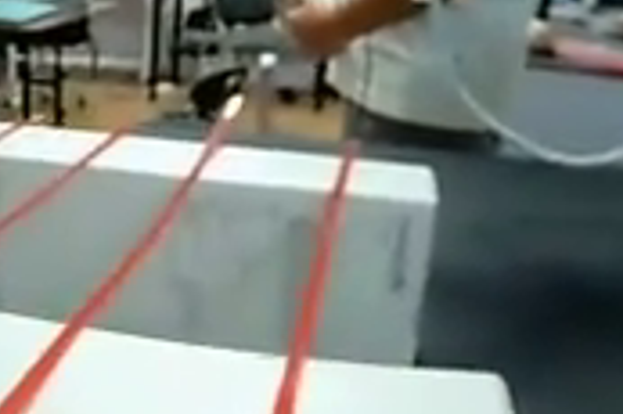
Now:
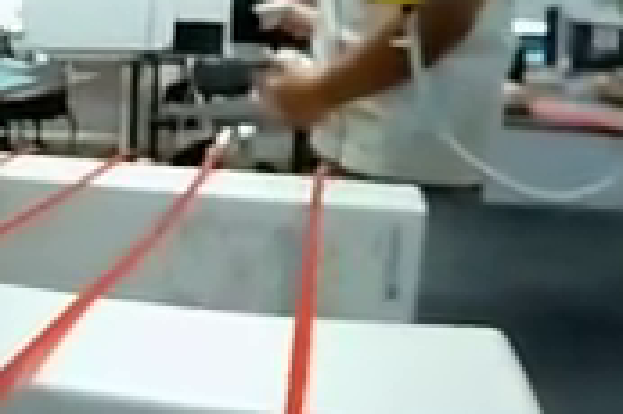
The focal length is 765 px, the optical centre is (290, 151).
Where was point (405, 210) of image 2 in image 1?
[416, 201]
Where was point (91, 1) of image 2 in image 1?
out of view
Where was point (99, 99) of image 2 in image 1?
[120, 24]
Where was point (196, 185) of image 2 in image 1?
[200, 166]
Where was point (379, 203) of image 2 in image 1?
[390, 193]
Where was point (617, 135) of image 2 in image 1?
out of view
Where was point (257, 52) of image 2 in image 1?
out of view
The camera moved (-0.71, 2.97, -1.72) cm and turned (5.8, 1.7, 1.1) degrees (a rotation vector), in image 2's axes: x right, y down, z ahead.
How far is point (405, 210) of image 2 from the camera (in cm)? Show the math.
In image 1: (416, 201)
Lens distortion: small
Without the rotation = (416, 201) rotated by (-5.8, -1.7, -1.1) degrees = (396, 277)
Disparity in y = 277 − 210 = 67 px
Pixels from centre = 277 − 151 = 126 px
Depth = (focal length × move down − pixels from centre × move ahead) / disparity = (765 × 2.97 − 126 × (-1.72)) / 67 = (2272.05 − (-216.72)) / 67 = 2488.77 / 67 = 37.1 cm
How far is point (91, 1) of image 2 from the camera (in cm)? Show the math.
In image 1: out of view, so can't triangulate
Estimated depth ≈ 531.2 cm
